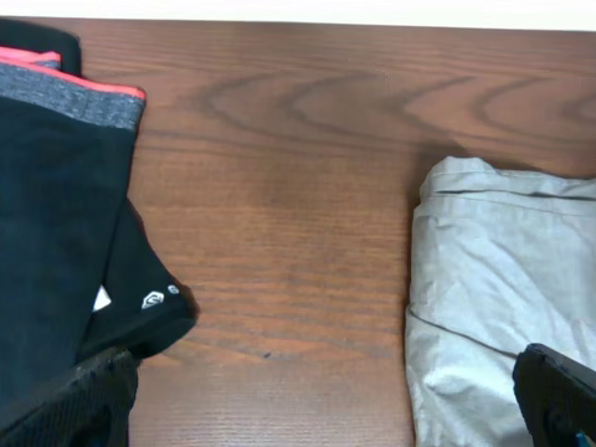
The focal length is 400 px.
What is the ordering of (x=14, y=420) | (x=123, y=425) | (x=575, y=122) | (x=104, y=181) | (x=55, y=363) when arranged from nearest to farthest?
(x=14, y=420) → (x=123, y=425) → (x=55, y=363) → (x=104, y=181) → (x=575, y=122)

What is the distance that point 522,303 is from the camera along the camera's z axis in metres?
0.325

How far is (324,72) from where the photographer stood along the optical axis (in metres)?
0.429

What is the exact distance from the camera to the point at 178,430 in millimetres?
341

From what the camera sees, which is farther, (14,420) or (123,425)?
(123,425)

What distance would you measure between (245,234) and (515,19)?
0.382 metres

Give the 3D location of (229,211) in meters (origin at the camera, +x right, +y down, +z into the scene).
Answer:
(-0.064, -0.011, 0.389)

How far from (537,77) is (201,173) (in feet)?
1.242

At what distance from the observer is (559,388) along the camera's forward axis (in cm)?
7.3

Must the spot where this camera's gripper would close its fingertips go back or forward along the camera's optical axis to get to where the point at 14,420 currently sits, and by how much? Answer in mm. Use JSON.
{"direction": "back", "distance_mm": 30}

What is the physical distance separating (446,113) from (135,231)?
0.330 m

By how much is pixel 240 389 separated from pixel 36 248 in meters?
0.207

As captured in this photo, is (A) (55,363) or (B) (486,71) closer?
(A) (55,363)

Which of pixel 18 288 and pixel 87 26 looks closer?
pixel 18 288

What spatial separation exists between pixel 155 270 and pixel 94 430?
0.293 metres

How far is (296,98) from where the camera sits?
0.420 m

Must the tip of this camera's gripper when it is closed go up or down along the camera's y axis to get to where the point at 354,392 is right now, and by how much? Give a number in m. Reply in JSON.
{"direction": "down", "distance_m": 0.114}

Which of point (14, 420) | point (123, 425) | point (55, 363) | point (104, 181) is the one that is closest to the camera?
point (14, 420)

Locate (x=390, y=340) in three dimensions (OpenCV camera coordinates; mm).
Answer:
(84, 106, 358)

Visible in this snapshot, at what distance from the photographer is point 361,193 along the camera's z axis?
394 millimetres

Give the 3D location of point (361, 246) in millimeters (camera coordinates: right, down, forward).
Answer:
(61, 22, 381)

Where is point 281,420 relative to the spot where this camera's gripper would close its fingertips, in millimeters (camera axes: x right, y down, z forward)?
(-20, 133, 247)

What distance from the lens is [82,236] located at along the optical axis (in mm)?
360

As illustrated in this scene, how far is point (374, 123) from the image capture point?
1.357ft

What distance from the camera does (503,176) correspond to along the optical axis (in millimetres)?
350

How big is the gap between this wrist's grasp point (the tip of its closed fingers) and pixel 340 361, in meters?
0.276

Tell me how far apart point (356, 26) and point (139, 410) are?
435 mm
